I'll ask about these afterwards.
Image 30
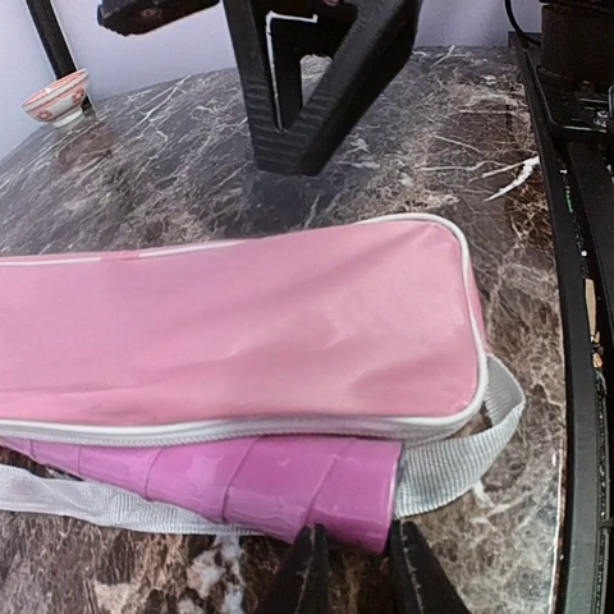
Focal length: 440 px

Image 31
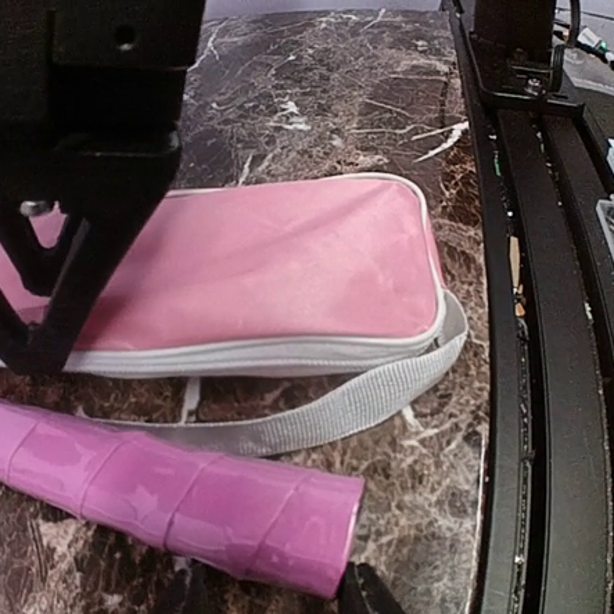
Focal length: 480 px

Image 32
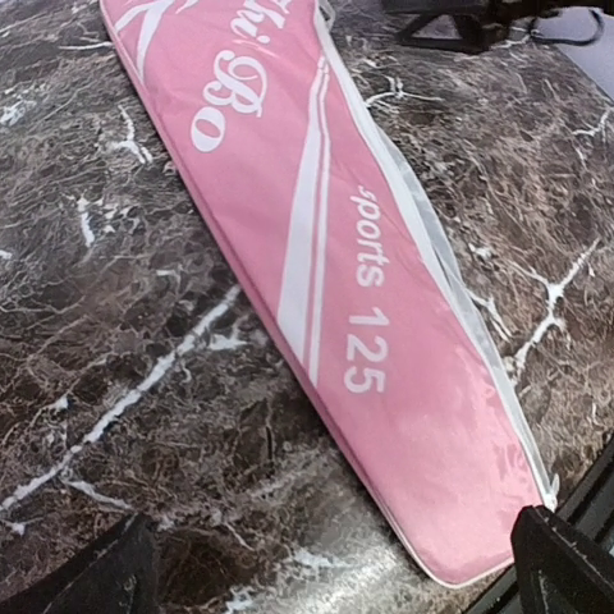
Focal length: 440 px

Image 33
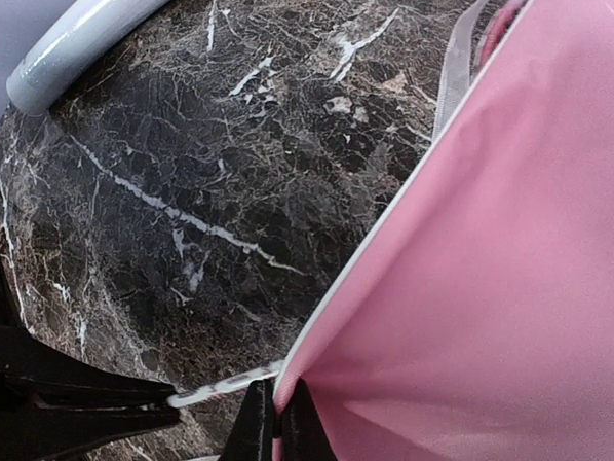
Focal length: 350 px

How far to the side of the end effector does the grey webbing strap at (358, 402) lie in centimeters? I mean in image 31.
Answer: right by 2.5
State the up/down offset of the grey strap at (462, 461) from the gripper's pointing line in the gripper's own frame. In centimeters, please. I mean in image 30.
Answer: up by 0.4
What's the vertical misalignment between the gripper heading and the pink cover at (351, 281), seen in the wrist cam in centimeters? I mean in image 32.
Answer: up by 0.8
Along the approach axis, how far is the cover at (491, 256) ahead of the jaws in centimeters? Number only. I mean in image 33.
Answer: 5.2
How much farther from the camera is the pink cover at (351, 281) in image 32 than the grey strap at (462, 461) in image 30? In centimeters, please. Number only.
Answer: 11.4
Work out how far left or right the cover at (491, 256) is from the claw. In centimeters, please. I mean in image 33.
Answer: right by 9.4
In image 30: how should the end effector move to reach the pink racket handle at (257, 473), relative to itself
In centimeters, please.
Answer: left by 2.5, up by 0.9, forward by 1.3
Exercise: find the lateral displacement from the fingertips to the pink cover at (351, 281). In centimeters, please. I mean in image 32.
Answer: right by 0.9
